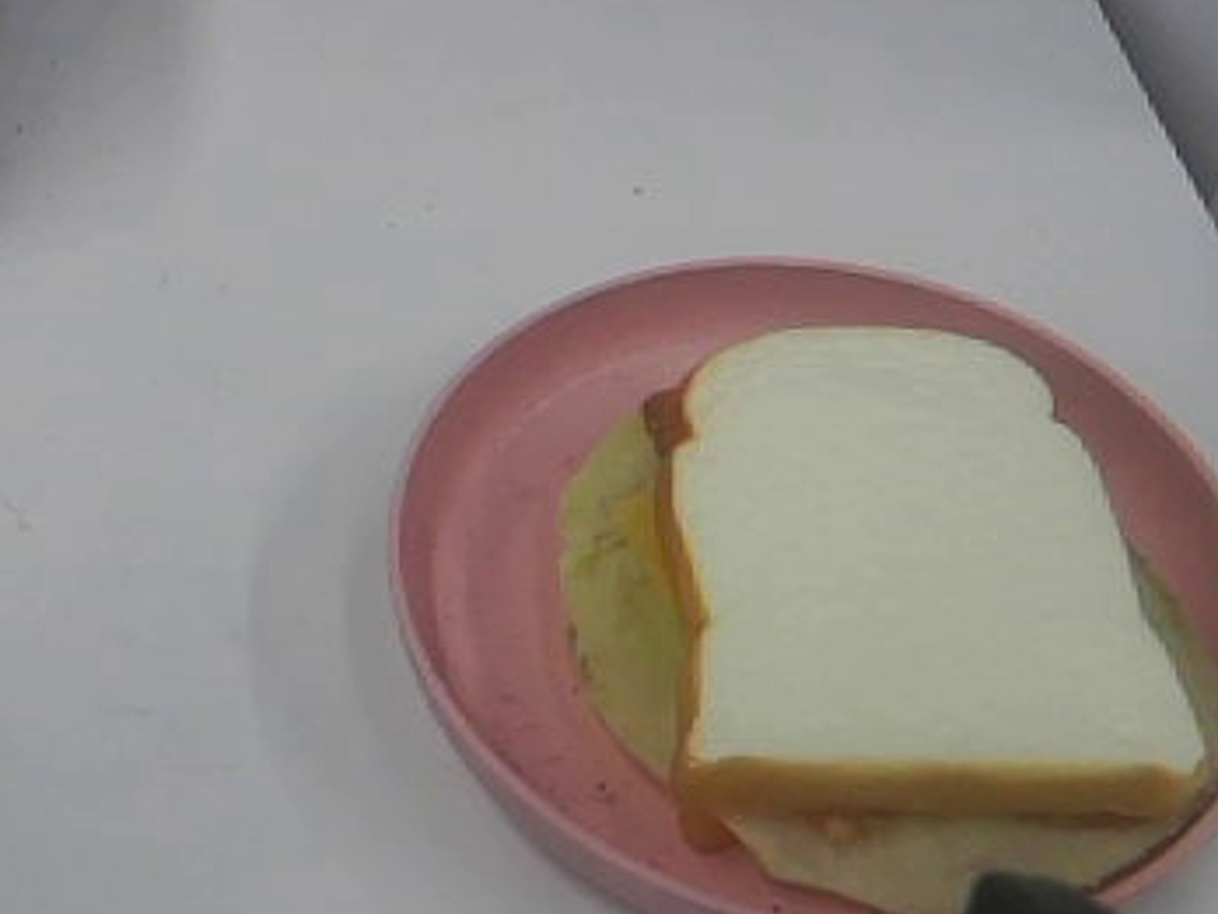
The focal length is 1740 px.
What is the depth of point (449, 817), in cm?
40.1
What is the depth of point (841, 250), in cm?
53.5
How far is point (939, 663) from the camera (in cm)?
36.8
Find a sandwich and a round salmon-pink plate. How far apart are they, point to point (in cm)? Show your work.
Sandwich: at (862, 604), depth ≈ 37.7 cm
Round salmon-pink plate: at (512, 428), depth ≈ 46.0 cm
Difference in the image plane ≈ 8.4 cm
Depth difference = 46.0 − 37.7 = 8.3 cm
Distance = √(difference in the image plane² + depth difference²) = √(8.4² + 8.3²) = 11.8 cm
